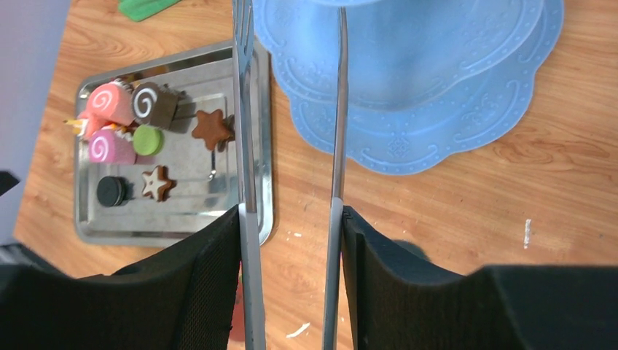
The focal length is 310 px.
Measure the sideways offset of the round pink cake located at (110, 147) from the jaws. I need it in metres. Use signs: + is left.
0.261

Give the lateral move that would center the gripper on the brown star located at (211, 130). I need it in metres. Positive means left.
0.110

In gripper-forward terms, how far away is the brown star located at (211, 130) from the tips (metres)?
0.206

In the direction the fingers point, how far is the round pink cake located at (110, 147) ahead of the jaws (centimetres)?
21.7

